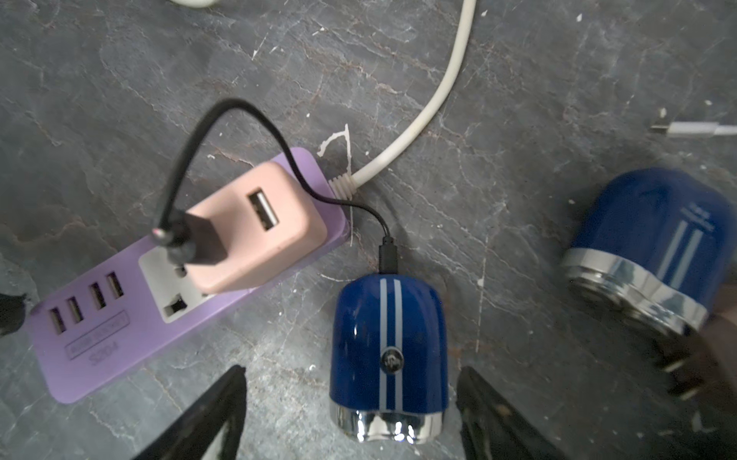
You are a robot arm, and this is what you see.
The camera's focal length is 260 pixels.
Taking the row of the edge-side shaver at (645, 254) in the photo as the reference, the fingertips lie below it.
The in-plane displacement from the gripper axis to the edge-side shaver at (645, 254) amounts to 5.0 inches right and 1.1 inches up.
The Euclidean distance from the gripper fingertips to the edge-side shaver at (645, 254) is 5.3 inches.
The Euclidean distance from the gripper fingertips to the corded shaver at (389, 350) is 0.9 inches.
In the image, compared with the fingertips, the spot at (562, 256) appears higher.
